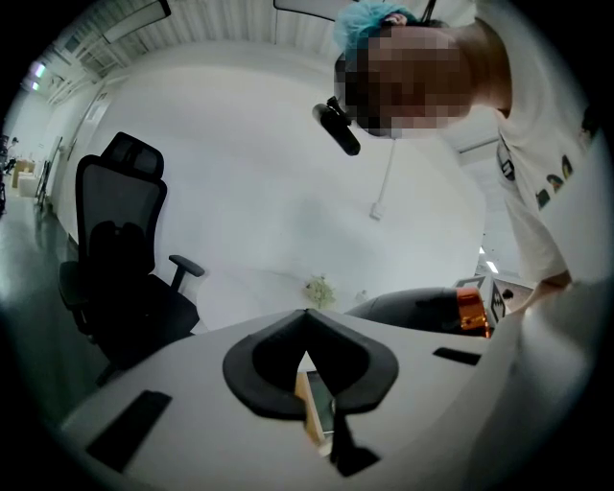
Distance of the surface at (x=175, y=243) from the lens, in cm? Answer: ~71.4 cm.
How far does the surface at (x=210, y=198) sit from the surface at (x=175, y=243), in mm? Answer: ~363 mm.
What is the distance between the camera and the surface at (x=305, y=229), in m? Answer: ~0.825 m.
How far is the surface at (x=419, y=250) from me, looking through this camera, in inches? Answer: ~38.3 in.
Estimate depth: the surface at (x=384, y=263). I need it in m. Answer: ~0.931 m.
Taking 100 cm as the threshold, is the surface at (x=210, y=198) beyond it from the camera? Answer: Nope.
